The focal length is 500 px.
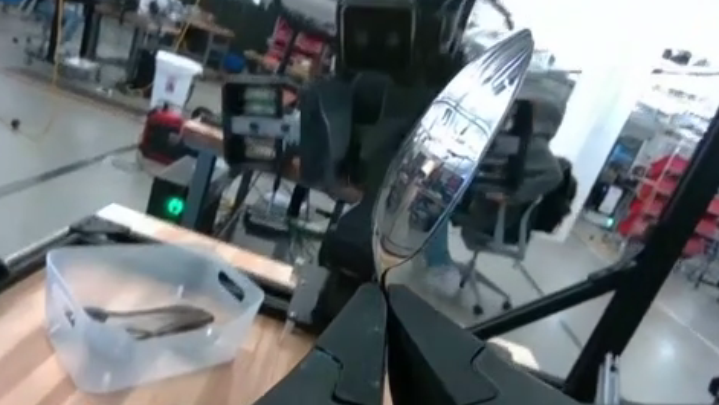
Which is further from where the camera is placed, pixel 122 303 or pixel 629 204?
pixel 629 204

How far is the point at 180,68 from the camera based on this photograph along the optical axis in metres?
4.696

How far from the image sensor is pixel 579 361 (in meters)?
0.690

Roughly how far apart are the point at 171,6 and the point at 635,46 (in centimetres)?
450.3

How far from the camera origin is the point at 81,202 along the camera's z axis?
272.2cm

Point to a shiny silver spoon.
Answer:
[451, 142]

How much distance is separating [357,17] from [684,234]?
537 mm

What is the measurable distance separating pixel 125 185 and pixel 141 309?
9.458 ft

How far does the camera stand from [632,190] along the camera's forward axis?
5195 mm

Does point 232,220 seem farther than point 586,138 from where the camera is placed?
No

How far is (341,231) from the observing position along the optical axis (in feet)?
2.111

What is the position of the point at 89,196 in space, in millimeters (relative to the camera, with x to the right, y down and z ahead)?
(-1578, -36, 2814)

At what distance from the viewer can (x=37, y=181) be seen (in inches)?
109.27

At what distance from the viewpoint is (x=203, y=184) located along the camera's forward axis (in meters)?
1.801

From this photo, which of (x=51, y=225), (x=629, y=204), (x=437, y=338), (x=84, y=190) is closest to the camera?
(x=437, y=338)

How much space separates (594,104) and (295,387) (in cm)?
542.9

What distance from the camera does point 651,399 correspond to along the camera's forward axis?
2722 millimetres

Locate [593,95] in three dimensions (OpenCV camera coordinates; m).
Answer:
(2.246, -1.026, 4.876)
